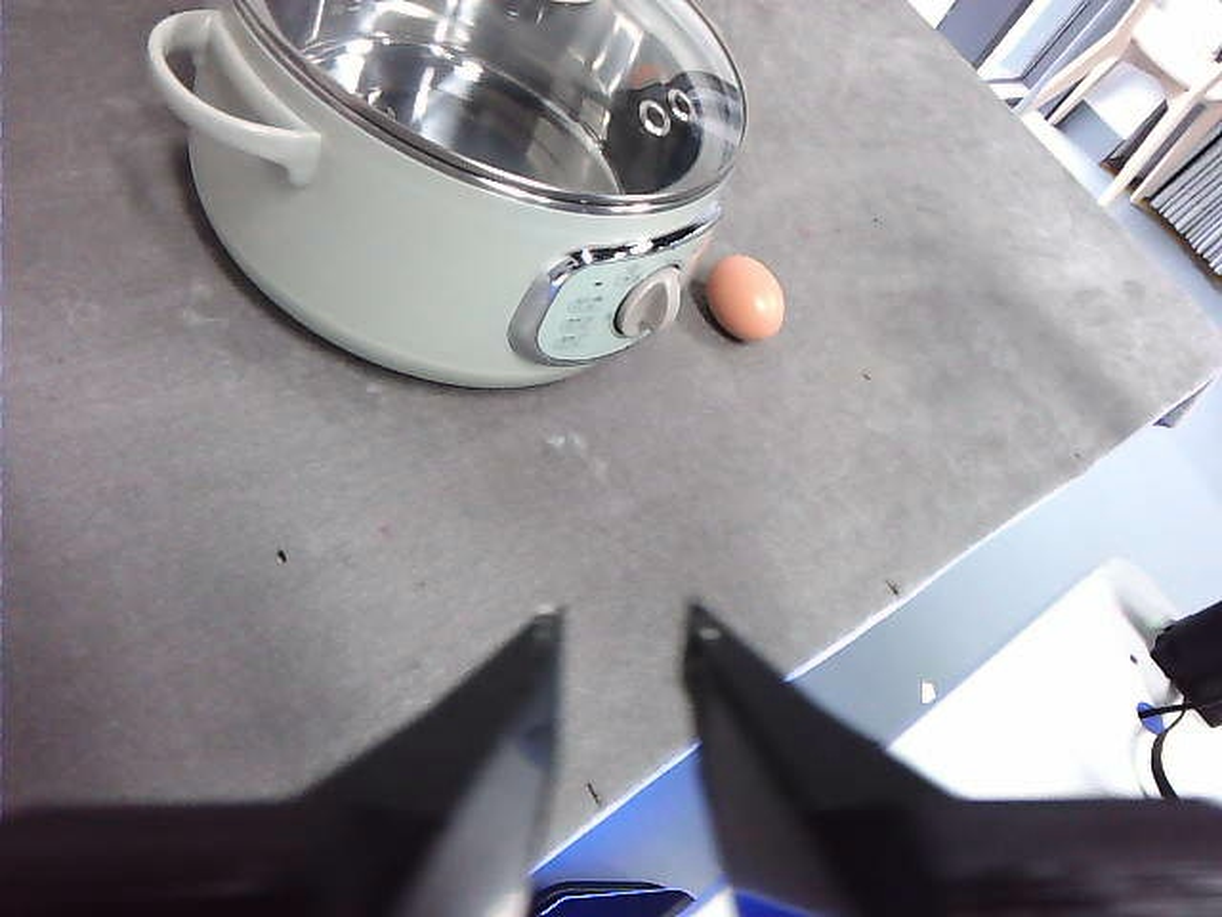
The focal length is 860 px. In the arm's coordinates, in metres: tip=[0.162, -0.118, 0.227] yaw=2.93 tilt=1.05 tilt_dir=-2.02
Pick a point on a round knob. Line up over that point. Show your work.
Round knob: pixel (652, 306)
Where the gripper would land: (376, 905)
Gap right in the picture ≈ 0.068 m
Gap up in the picture ≈ 0.235 m
Picture right, in the arm's axes = (cos(yaw), sin(yaw)) = (cos(2.93), sin(2.93)) = (-0.978, 0.210)
Picture up, in the arm's axes = (-sin(yaw), cos(yaw)) = (-0.210, -0.978)
Move = gap right × picture right + gap up × picture up = 0.068 × (-0.978, 0.210) + 0.235 × (-0.210, -0.978) = (-0.116, -0.216) m
Target = tip + move = (0.162, -0.118) + (-0.116, -0.216) = (0.046, -0.334) m
Distance to move = √((-0.116)² + (-0.216)²) = 0.245 m
Lined up before the move (within 0.02 m)? 0.245 ≥ 0.02, so no
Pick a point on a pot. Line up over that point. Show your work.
Pot: pixel (468, 186)
Where the gripper would land: (376, 905)
Gap right in the picture ≈ -0.026 m, after correcting for the viewing angle (in raw pixels, the point is right of the landing spot)
Gap up in the picture ≈ 0.212 m
Picture right, in the arm's axes = (cos(yaw), sin(yaw)) = (cos(2.93), sin(2.93)) = (-0.978, 0.210)
Picture up, in the arm's axes = (-sin(yaw), cos(yaw)) = (-0.210, -0.978)
Move = gap right × picture right + gap up × picture up = -0.026 × (-0.978, 0.210) + 0.212 × (-0.210, -0.978) = (-0.019, -0.213) m
Target = tip + move = (0.162, -0.118) + (-0.019, -0.213) = (0.143, -0.331) m
Distance to move = √((-0.019)² + (-0.213)²) = 0.214 m
Lined up before the move (within 0.02 m)? 0.214 ≥ 0.02, so no
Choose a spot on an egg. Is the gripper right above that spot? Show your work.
Egg: pixel (745, 291)
Where the gripper would land: (376, 905)
Gap right in the picture ≈ 0.158 m
Gap up in the picture ≈ 0.342 m
Picture right, in the arm's axes = (cos(yaw), sin(yaw)) = (cos(2.93), sin(2.93)) = (-0.978, 0.210)
Picture up, in the arm's axes = (-sin(yaw), cos(yaw)) = (-0.210, -0.978)
Move = gap right × picture right + gap up × picture up = 0.158 × (-0.978, 0.210) + 0.342 × (-0.210, -0.978) = (-0.226, -0.301) m
Target = tip + move = (0.162, -0.118) + (-0.226, -0.301) = (-0.064, -0.419) m
Distance to move = √((-0.226)² + (-0.301)²) = 0.376 m
Lined up (within 0.02 m)? 0.376 ≥ 0.02, so no
